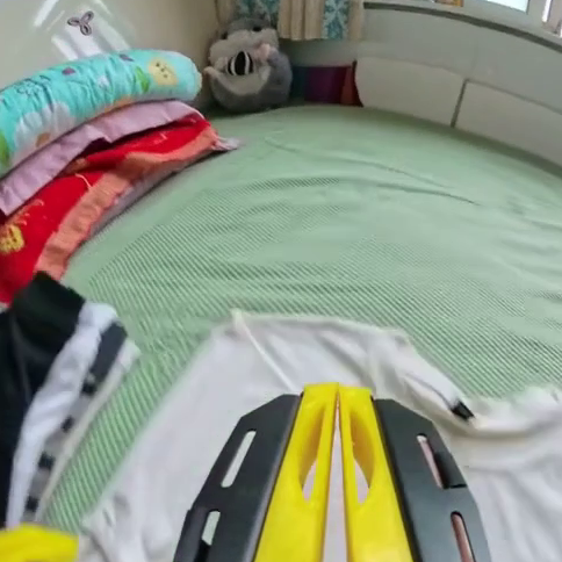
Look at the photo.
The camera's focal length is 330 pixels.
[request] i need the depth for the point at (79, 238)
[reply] 562 mm
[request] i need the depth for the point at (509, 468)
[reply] 192 mm
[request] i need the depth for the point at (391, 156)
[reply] 812 mm
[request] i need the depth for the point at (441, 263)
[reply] 425 mm
